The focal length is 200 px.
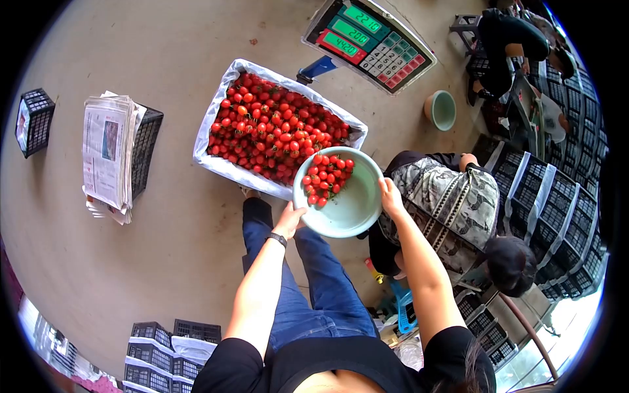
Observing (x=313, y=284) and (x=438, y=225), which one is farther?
(x=313, y=284)

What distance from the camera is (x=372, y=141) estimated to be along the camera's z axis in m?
1.094

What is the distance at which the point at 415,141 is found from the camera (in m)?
1.166

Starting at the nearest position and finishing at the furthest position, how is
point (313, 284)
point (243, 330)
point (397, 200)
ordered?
point (243, 330), point (397, 200), point (313, 284)

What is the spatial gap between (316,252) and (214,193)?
641 mm

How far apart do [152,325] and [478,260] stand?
2.616 m

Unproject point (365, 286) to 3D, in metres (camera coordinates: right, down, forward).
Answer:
(0.617, 0.878, 1.913)

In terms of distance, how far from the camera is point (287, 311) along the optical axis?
0.485 meters

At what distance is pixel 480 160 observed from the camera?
1.270m

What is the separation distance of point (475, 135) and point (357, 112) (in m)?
1.257

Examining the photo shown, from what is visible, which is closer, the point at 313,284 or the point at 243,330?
the point at 243,330

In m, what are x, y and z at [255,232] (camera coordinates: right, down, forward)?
(-0.182, 0.104, 0.695)

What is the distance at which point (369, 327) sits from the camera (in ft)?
1.601

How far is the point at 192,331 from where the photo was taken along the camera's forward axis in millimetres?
1422

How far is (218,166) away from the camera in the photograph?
58.9 centimetres

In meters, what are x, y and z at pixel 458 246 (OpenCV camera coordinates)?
(0.477, 0.138, 0.492)

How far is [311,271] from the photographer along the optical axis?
701mm

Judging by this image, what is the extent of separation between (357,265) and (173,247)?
4.879 ft

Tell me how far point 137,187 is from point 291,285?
90.2 cm

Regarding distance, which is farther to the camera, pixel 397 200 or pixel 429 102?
pixel 429 102

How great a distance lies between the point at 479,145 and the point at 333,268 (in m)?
1.718

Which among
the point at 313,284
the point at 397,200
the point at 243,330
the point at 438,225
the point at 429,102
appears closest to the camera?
the point at 243,330

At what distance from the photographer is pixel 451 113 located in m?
1.082
